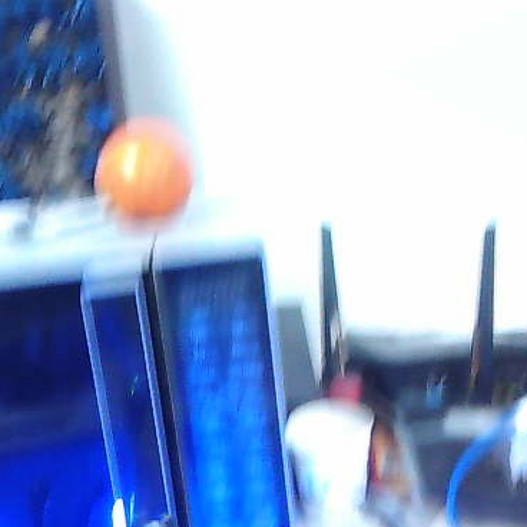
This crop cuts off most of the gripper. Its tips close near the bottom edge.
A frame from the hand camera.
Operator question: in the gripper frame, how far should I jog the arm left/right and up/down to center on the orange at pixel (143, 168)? Left by 51 mm, down by 107 mm.
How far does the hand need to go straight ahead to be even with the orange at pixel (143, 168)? 393 mm.
